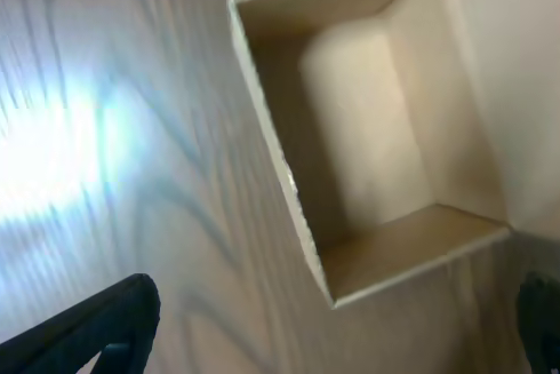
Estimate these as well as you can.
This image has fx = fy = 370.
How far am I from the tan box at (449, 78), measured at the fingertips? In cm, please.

21.0

